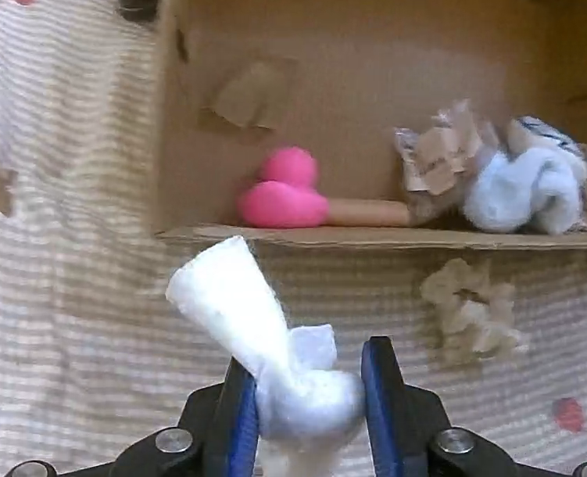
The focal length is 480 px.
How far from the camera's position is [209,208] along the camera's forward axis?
26.2cm

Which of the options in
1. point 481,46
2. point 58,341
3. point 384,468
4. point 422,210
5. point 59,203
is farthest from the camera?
point 481,46

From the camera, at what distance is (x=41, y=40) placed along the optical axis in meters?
0.281

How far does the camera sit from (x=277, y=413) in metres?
0.107

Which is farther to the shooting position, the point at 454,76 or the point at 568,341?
the point at 454,76

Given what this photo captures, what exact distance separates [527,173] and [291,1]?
174 mm

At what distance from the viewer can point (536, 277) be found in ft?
0.861

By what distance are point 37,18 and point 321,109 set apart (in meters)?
0.219

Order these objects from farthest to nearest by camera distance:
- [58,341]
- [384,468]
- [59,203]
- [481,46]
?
[481,46], [59,203], [58,341], [384,468]

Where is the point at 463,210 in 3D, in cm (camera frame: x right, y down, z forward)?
(9.7, -1.6, 26.3)

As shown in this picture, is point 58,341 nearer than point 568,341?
Yes

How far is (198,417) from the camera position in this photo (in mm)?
92

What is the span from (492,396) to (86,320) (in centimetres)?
22.2

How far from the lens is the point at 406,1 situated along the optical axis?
11.23 inches

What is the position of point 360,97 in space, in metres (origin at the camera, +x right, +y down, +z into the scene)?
(0.040, -0.085, 0.281)

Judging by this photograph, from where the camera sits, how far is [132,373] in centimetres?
22.1

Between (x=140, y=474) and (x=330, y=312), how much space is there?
17.7 cm

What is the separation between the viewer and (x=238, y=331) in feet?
0.351

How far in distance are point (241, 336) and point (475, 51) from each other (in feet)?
0.906

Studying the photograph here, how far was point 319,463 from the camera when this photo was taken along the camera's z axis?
119mm

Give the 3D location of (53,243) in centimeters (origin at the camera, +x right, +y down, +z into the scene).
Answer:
(-12.4, 0.3, 22.8)

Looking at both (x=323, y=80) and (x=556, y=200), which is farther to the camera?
(x=323, y=80)

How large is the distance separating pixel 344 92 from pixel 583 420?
9.93 inches
